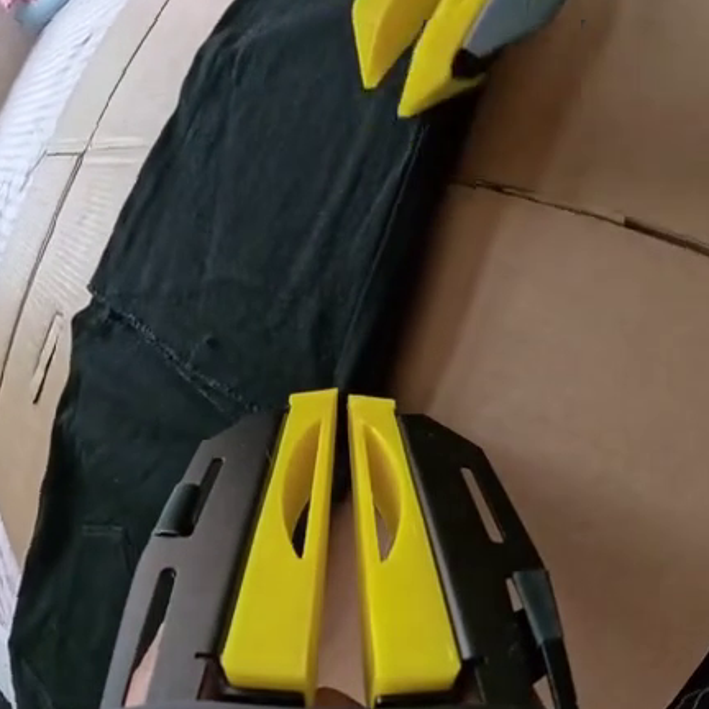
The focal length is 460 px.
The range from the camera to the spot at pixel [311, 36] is 324 mm.
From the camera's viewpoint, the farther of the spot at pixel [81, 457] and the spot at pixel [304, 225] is the spot at pixel [81, 457].
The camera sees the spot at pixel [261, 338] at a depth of 302 mm.
